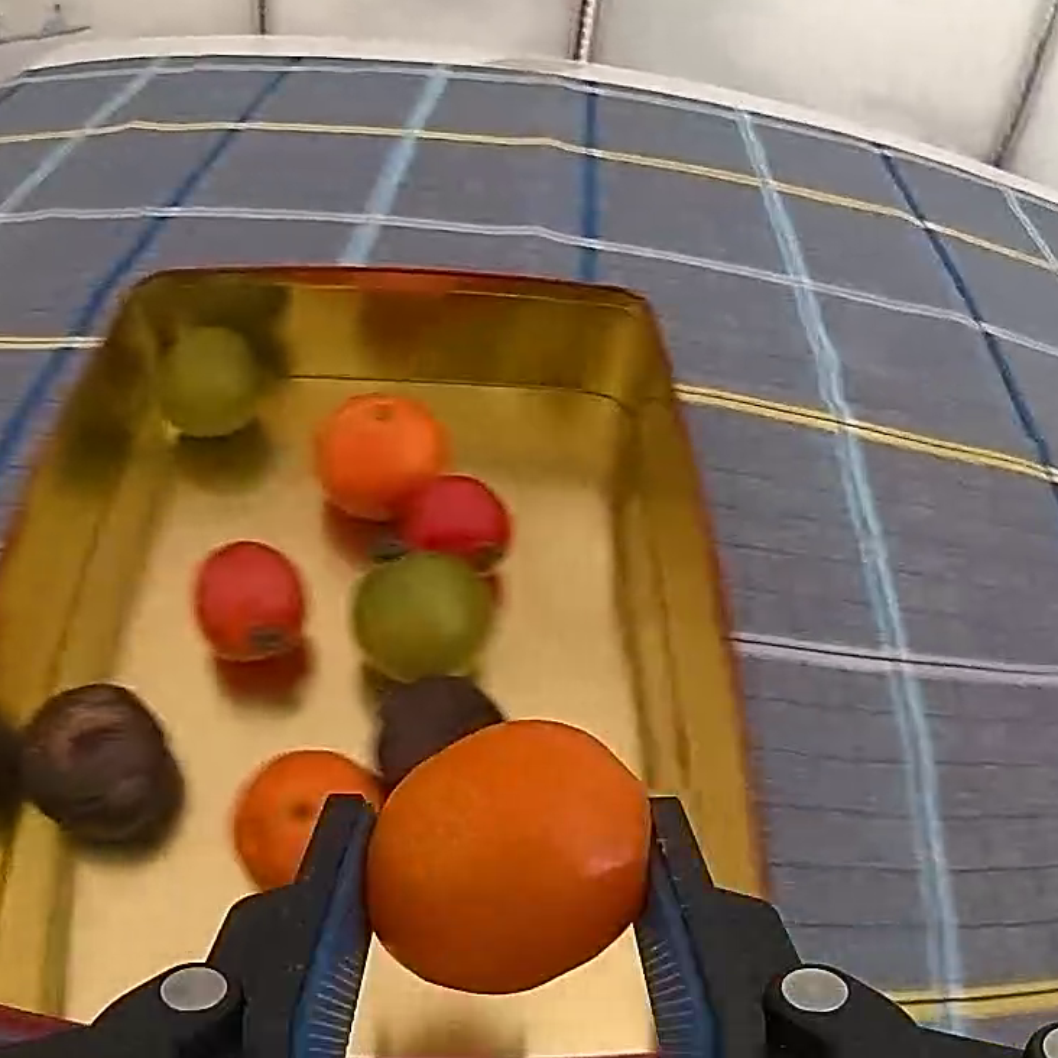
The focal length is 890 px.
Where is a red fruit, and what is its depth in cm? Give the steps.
Position in the image: (249, 591)
Edges: (249, 541), (249, 661)
Size in the image = 661 - 541 = 120 px
Actual size ≈ 3.1 cm
Depth = focal length * actual size / size in the image = 890 * 3.1 / 120 = 23.0 cm
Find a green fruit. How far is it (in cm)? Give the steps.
Position in the image: (418, 610)
Edges: (353, 617), (490, 617)
Size in the image = 490 - 353 = 137 px
Actual size ≈ 3.5 cm
Depth = focal length * actual size / size in the image = 890 * 3.5 / 137 = 22.7 cm
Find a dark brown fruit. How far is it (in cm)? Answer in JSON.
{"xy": [97, 760], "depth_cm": 19.1}
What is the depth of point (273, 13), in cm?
99.9
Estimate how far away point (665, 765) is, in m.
0.234
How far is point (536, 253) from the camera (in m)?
0.384
